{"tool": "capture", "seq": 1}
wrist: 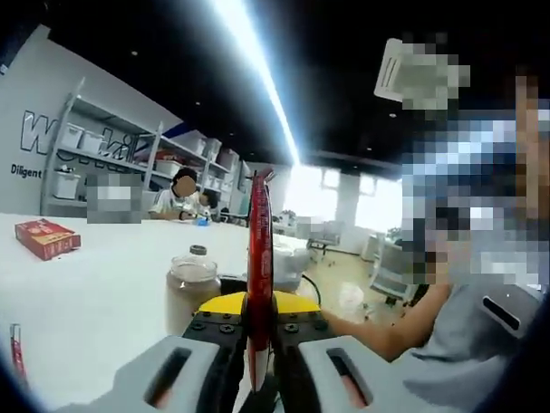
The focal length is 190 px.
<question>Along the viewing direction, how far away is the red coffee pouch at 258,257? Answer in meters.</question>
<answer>0.10</answer>
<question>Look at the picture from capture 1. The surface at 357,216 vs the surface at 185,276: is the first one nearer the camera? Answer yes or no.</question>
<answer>no</answer>
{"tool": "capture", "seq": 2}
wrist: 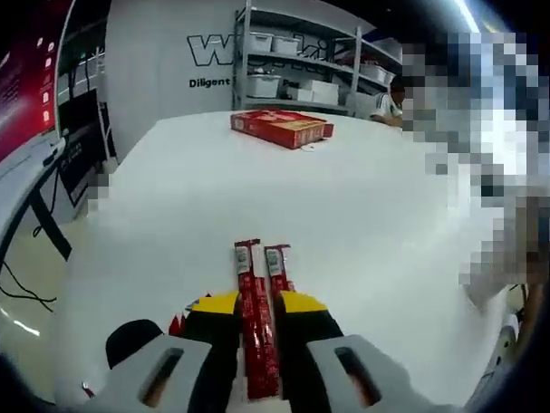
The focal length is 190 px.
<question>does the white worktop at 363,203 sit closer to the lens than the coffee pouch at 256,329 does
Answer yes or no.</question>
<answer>no</answer>
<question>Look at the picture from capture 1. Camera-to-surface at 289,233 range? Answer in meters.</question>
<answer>3.57</answer>
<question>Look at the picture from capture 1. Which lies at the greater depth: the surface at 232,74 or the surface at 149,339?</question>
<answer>surface at 232,74</answer>
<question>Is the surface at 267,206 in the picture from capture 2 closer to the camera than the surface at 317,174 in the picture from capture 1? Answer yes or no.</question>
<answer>yes</answer>
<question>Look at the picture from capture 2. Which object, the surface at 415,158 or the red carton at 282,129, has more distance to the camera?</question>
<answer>surface at 415,158</answer>
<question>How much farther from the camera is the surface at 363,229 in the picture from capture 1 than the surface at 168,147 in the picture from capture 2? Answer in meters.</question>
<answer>4.28</answer>
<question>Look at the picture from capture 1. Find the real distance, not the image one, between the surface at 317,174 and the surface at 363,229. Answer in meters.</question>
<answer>1.97</answer>
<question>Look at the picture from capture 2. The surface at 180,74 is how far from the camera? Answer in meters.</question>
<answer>1.77</answer>
